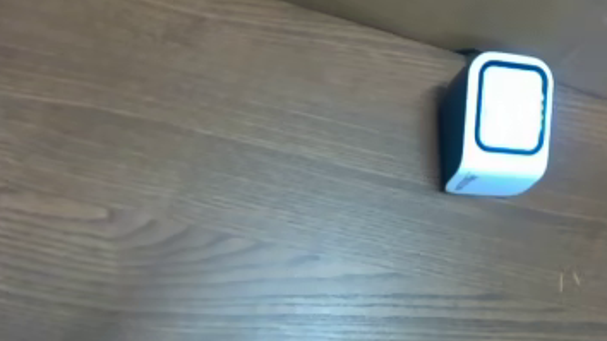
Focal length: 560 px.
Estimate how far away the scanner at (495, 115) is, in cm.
54.4
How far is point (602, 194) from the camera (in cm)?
61.6
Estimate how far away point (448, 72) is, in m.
0.61
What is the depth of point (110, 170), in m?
0.49
